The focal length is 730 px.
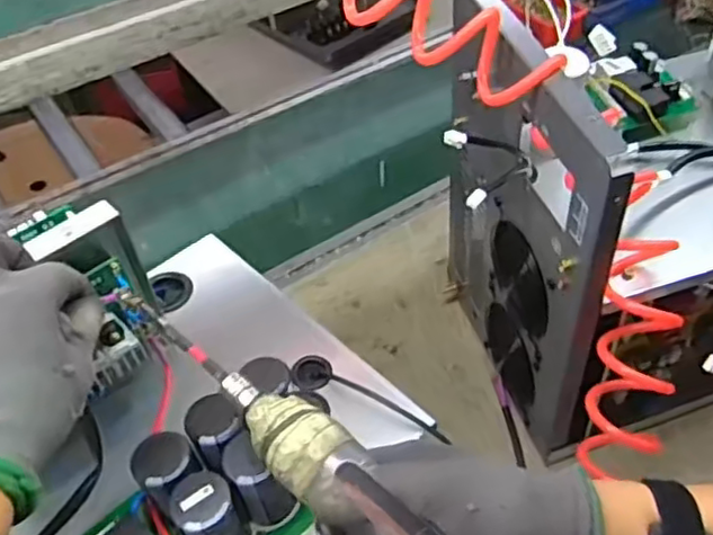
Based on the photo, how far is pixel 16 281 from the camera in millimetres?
384

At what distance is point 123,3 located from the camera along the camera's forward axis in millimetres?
653

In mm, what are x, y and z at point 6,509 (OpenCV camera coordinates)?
(-150, 105, 333)

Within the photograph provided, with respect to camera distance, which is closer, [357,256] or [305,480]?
[305,480]

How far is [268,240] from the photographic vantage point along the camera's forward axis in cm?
99.6

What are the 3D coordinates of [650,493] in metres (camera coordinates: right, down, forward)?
(0.148, 0.113, 0.354)

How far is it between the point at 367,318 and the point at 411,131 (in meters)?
0.362

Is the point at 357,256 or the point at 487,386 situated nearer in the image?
the point at 487,386

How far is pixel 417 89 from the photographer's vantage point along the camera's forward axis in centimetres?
120.6

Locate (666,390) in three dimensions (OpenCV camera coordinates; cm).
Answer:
(23.9, 9.4, 54.1)

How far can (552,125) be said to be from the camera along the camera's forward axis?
0.499m

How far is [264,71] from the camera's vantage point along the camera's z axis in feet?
4.129

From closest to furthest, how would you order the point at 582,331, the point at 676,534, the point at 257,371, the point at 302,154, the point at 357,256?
the point at 676,534 → the point at 257,371 → the point at 582,331 → the point at 357,256 → the point at 302,154

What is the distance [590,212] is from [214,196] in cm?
68.7

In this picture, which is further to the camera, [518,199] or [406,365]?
[406,365]

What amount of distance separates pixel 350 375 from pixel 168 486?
15.3 centimetres

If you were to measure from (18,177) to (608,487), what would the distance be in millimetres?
1354

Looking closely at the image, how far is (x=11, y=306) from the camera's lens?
0.374 m

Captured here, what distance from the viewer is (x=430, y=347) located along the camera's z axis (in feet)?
2.787

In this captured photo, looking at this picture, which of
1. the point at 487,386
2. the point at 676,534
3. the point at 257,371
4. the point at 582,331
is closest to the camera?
the point at 676,534

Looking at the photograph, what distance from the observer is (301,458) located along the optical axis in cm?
37.6

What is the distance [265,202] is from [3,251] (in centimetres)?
66.3

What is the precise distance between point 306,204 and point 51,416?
70.1 centimetres
